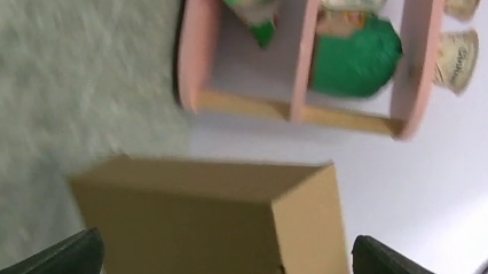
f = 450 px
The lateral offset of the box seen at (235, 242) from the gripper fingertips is 0.1 in to the right.
